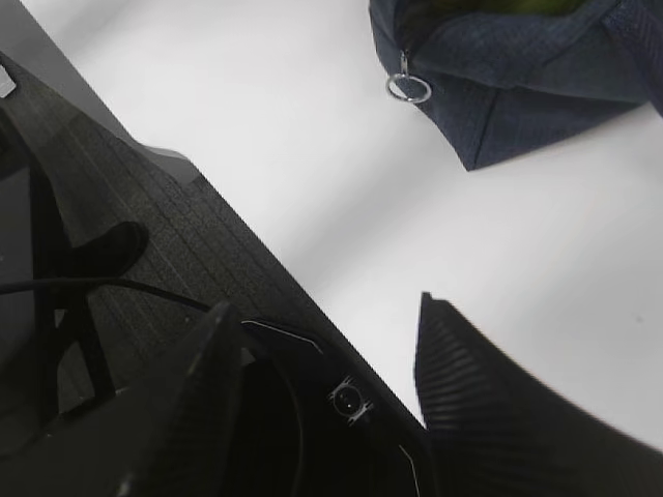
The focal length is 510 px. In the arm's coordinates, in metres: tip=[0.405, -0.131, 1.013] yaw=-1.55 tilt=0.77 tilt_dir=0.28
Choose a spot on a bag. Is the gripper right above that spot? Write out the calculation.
Bag: pixel (518, 84)
Where the gripper would land: (408, 373)
Gap right in the image ~ 0.074 m
Gap up in the image ~ 0.141 m
Image right, in the arm's axes = (cos(yaw), sin(yaw)) = (cos(-1.55), sin(-1.55)) = (0.021, -1.000)
Image up, in the arm's axes = (-sin(yaw), cos(yaw)) = (1.000, 0.021)
Move = gap right * image right + gap up * image up = 0.074 * (0.021, -1.000) + 0.141 * (1.000, 0.021) = (0.143, -0.071) m
Goal = tip + move = (0.405, -0.131) + (0.143, -0.071) = (0.548, -0.202) m
Distance to move = sqrt(0.143**2 + (-0.071)**2) = 0.160 m
Lined up (within 0.02 m)? 0.160 >= 0.02, so no
